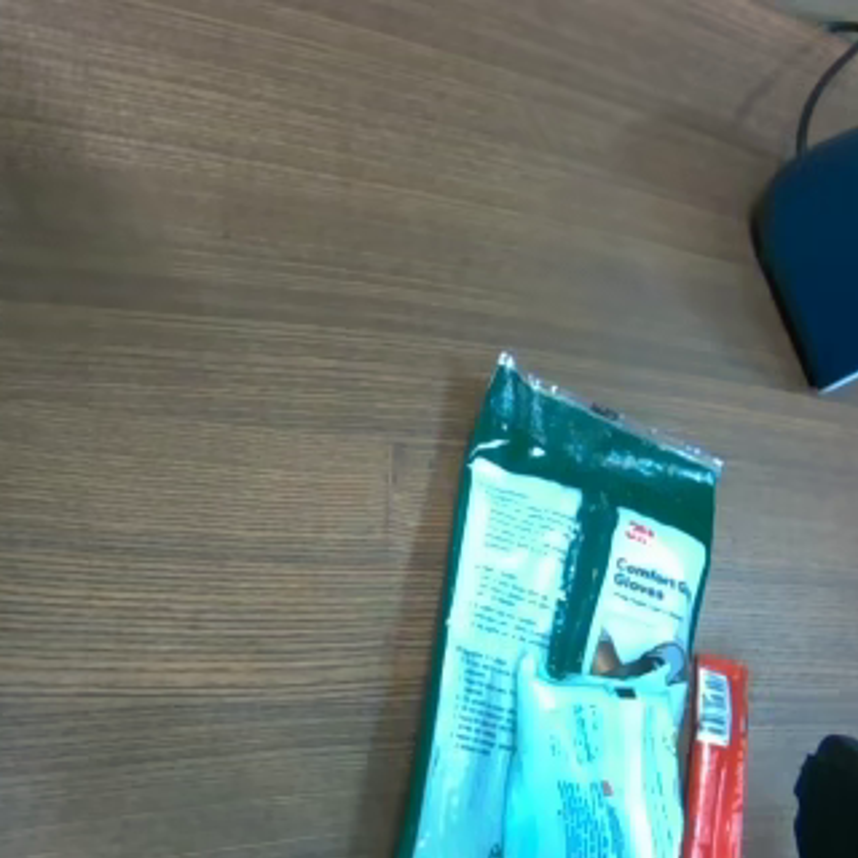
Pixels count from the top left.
If the photo were rotated 180 degrees, which side would the barcode at [711, 682] end up on, left or right? left
With y measured upward from the image's bottom edge, is the y of the barcode at [711, 682] greater than the y of the green packet at [588, 494]? no
Which way should a virtual pan shift the view, right or left, so that the green packet at [588, 494] drifts toward the edge? left
